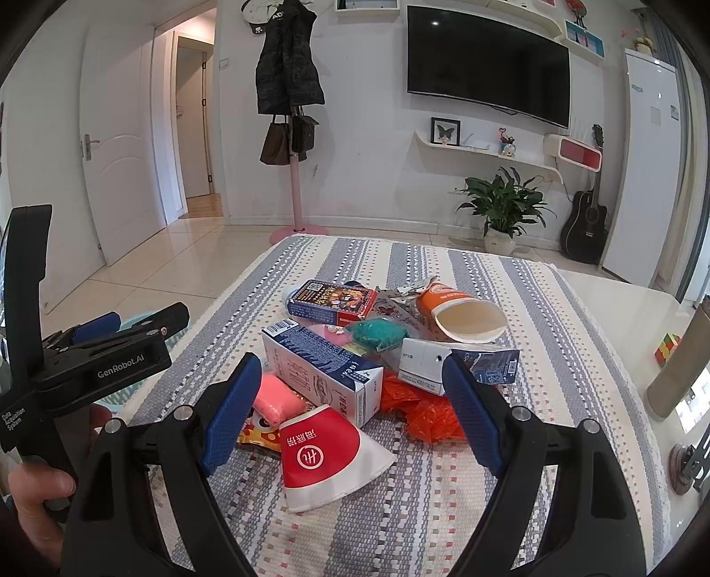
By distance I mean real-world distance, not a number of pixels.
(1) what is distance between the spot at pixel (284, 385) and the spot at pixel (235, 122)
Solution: 195.7 cm
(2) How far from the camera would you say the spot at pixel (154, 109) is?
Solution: 153.3 cm
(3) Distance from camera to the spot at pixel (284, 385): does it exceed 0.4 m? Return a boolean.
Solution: false
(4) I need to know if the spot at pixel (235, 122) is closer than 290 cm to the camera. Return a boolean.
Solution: true
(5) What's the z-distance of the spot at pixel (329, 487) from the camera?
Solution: 17.2 cm
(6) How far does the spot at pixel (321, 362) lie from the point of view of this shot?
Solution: 24.0 cm
